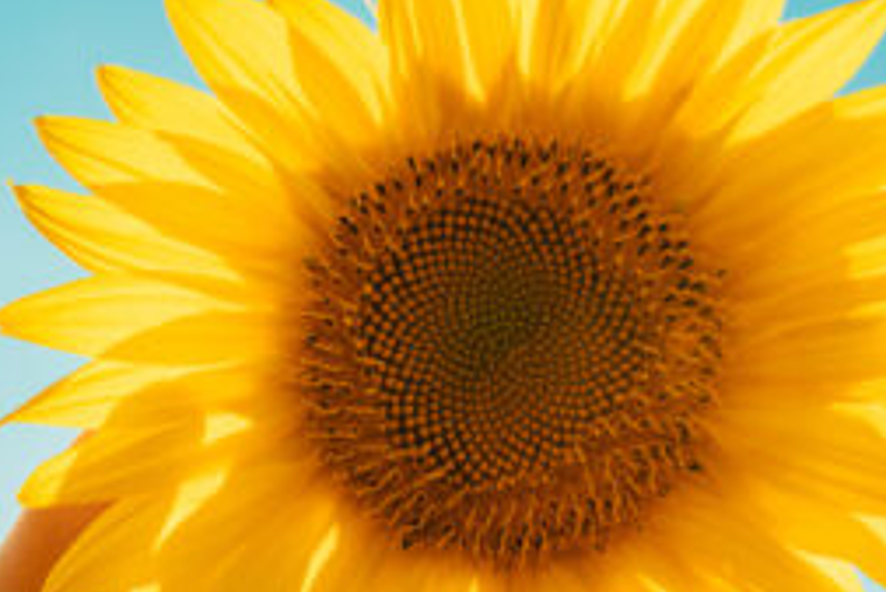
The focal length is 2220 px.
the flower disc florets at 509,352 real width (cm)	7
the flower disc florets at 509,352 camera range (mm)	376
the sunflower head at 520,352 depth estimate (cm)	38
